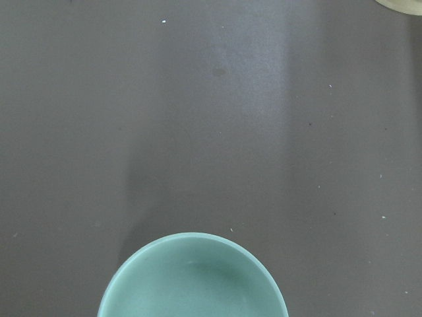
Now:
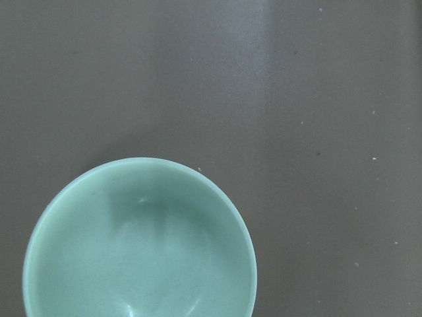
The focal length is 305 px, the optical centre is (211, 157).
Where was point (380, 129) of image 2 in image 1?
[387, 191]
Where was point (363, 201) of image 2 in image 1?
[376, 256]
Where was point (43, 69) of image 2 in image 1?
[93, 144]
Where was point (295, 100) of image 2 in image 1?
[311, 166]
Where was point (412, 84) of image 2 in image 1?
[413, 150]
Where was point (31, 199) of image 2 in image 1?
[86, 259]
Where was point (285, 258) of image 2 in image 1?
[309, 308]
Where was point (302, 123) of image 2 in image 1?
[319, 186]
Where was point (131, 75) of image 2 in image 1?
[169, 147]
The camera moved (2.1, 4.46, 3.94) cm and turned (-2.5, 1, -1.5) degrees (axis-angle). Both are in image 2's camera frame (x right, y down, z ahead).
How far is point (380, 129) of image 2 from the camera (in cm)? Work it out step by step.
In image 1: (387, 191)
Lens distortion: small
With the camera's turn undone = (387, 191) rotated by (2.5, -1, 1.5) degrees = (378, 182)
Shift in y = 182 - 129 = 53 px
Pixels from centre = 182 - 157 = 25 px
Depth = (focal length * move down - pixels from centre * move ahead) / shift = (305 * 4.46 - 25 * 3.94) / 53 = (1360.3 - 98.5) / 53 = 1261.8 / 53 = 23.8 cm
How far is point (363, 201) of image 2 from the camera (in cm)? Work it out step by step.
In image 1: (376, 256)
Lens distortion: small
With the camera's turn undone = (376, 256) rotated by (2.5, -1, 1.5) degrees = (365, 245)
Shift in y = 245 - 201 = 44 px
Pixels from centre = 245 - 157 = 88 px
Depth = (focal length * move down - pixels from centre * move ahead) / shift = (305 * 4.46 - 88 * 3.94) / 44 = (1360.3 - 346.72) / 44 = 1013.58 / 44 = 23.0 cm
